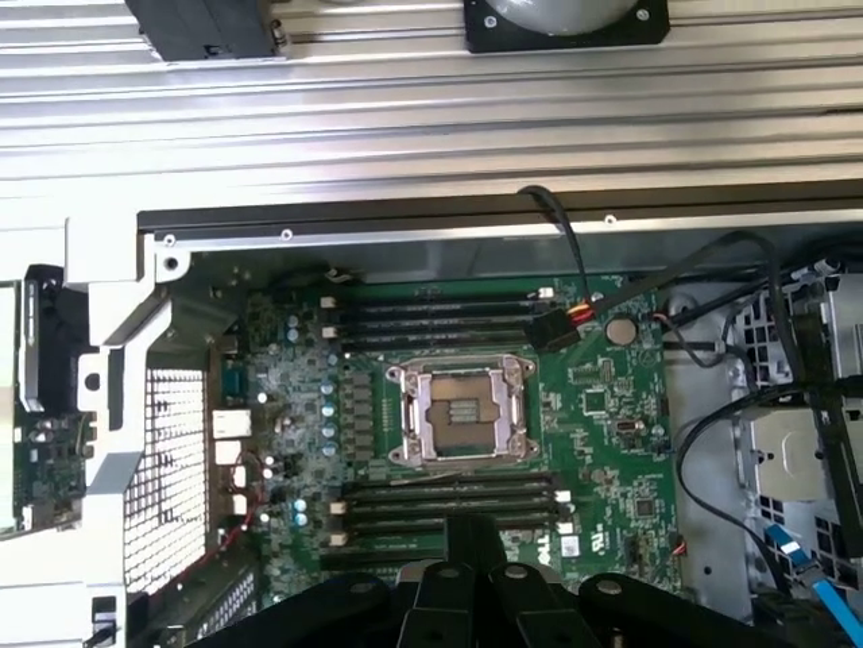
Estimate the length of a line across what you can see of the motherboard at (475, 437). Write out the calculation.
Actual size ~ 28.5 cm
Edges: (255, 444), (667, 431)
Apparent size = sqrt((667 - 255)**2 + (444 - 431)**2) = 412 px
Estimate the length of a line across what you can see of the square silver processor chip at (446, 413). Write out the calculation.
Actual size ~ 8.3 cm
Edges: (402, 415), (523, 411)
Apparent size = sqrt((523 - 402)**2 + (415 - 411)**2) = 121 px
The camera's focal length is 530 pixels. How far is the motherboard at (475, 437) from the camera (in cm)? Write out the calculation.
Distance = focal length * actual size / apparent size = 530 * 28.5 / 412 = 36.7 cm
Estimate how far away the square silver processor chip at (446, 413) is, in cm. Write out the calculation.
Distance = focal length * actual size / apparent size = 530 * 8.3 / 121 = 36.4 cm
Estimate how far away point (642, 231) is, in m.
0.23
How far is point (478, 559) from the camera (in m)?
0.12
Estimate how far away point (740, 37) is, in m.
0.41
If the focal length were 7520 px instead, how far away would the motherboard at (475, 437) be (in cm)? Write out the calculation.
Distance = focal length * actual size / apparent size = 7520 * 28.5 / 412 = 520.2 cm
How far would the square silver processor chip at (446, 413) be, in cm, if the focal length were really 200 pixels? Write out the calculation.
Distance = focal length * actual size / apparent size = 200 * 8.3 / 121 = 13.7 cm
